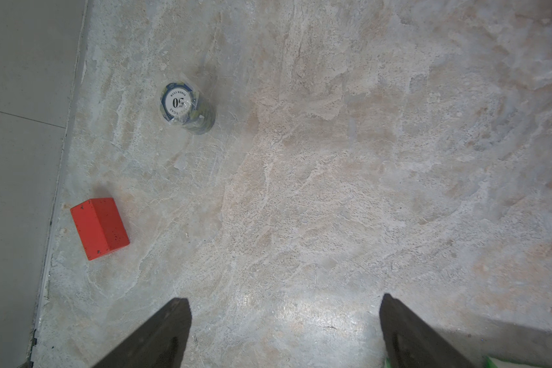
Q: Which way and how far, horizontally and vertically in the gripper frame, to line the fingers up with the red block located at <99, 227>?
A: 19.9 cm left and 5.8 cm down
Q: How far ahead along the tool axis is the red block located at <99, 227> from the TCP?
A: 12.6 cm
